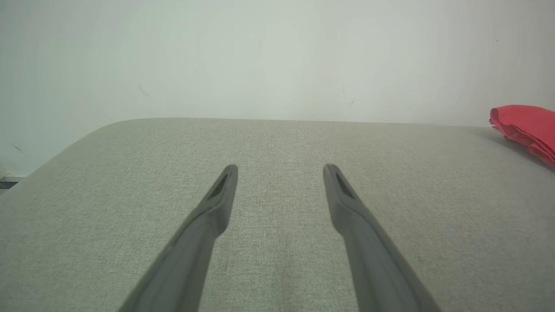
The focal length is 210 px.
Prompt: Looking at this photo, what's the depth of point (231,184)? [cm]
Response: 10

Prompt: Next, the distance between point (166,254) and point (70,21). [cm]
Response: 73

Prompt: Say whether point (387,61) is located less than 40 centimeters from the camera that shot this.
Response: Nope.

